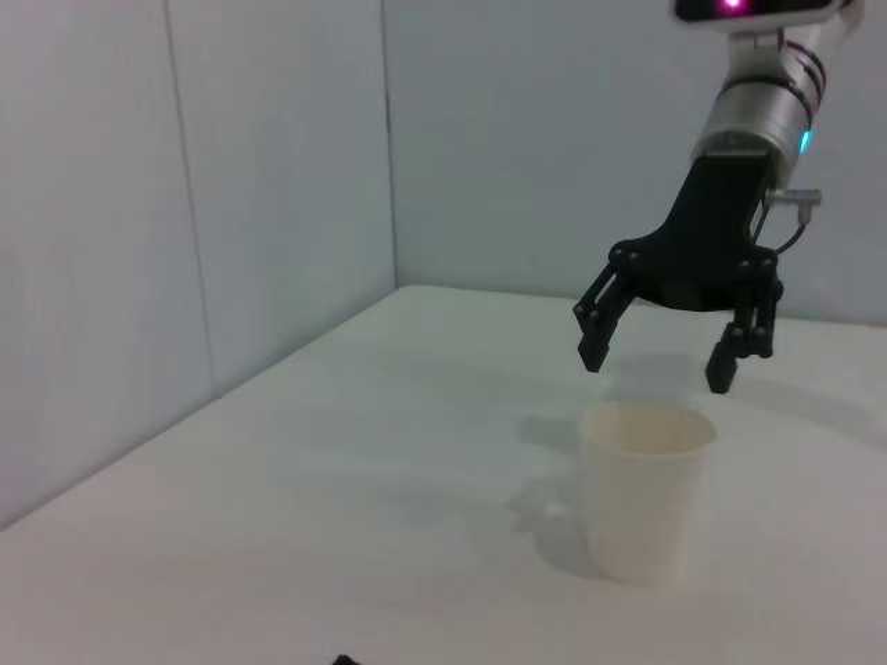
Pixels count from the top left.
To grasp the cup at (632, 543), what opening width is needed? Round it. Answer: 2 inches
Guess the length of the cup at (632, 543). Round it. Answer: 4 inches
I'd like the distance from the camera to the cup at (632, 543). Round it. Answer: 17 inches
